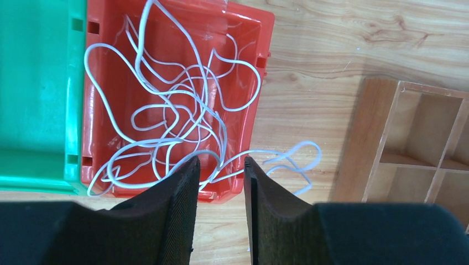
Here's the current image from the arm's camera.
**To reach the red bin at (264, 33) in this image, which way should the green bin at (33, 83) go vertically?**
up

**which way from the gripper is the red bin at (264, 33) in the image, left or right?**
right

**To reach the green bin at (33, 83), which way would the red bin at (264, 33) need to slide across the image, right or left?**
left

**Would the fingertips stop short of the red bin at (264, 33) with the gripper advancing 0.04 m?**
yep

